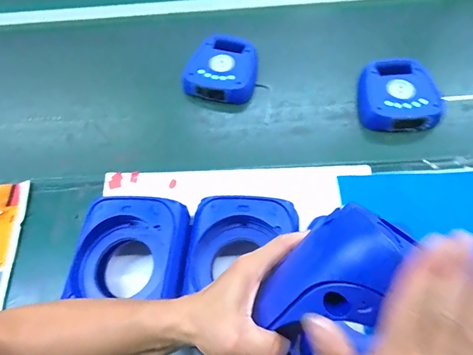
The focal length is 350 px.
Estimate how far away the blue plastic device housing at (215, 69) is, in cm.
79.9
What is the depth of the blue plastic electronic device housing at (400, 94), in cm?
73.5
